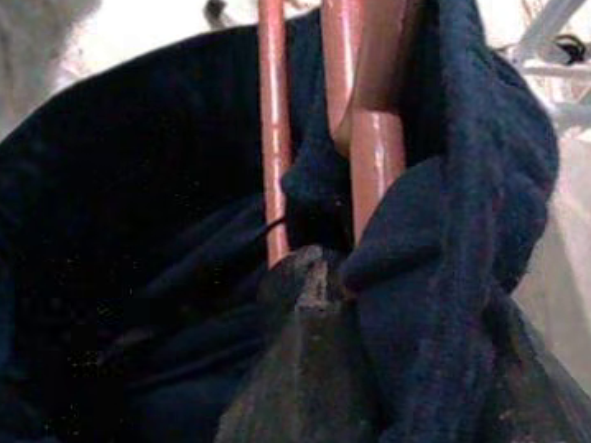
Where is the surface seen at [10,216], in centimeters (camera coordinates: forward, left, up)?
(19.1, 8.0, 0.1)

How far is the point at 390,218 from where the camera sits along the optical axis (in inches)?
2.93

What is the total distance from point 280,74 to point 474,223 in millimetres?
97

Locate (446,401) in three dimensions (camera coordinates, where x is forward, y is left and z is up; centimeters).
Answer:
(5.9, -1.4, -1.6)

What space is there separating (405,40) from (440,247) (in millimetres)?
35

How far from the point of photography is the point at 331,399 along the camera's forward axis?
61 millimetres

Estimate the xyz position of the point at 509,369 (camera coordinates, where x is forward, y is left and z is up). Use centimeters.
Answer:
(6.3, -2.1, -1.5)

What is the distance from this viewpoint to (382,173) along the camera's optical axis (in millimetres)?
90

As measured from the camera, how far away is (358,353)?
0.221ft

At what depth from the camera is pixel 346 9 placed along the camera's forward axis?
0.110m

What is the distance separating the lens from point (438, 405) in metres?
0.059

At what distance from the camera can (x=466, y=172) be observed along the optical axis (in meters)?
0.066

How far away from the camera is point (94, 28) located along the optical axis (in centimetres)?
93.7

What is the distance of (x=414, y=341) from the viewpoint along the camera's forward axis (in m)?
0.064

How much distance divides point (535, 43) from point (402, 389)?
0.820 m
